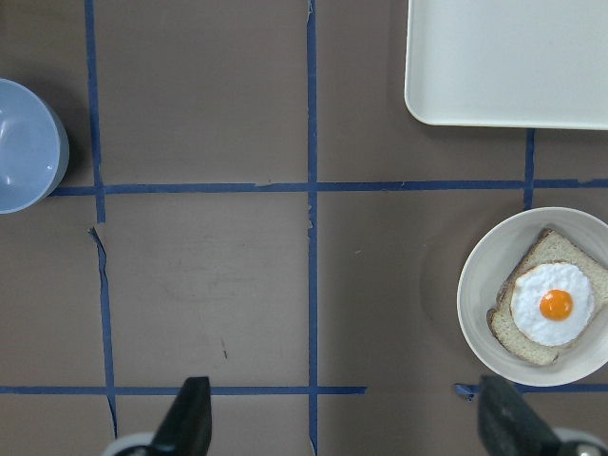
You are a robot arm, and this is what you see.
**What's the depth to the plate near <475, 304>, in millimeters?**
The depth is 496mm.

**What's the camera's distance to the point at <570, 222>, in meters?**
Roughly 0.476m from the viewpoint.

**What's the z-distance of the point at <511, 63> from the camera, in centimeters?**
Maybe 47.3cm.

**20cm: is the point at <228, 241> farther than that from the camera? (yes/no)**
Yes

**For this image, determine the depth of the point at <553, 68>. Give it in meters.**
Close to 0.473m.

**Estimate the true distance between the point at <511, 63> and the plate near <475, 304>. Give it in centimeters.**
Roughly 26.6cm in a straight line.

